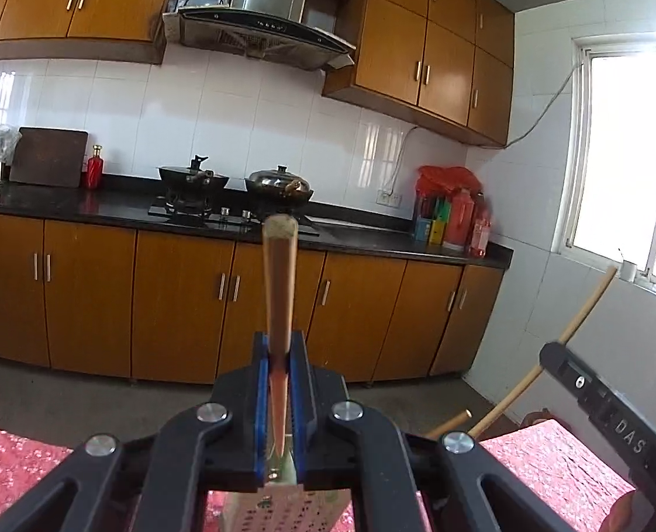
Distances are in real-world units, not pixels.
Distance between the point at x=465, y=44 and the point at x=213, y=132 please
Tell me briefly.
Just about 4.9 ft.
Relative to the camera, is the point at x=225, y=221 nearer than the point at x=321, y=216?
yes
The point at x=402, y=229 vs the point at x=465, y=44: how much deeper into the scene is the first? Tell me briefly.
Just about 1.8 ft.
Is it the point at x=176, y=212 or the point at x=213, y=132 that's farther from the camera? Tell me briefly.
The point at x=213, y=132 is the farther one.
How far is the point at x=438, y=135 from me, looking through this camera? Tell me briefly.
7.1 ft.
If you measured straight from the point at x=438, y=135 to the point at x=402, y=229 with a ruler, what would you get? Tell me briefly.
Close to 2.2 ft.
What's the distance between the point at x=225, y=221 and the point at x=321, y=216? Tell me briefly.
Somewhere around 2.4 ft.
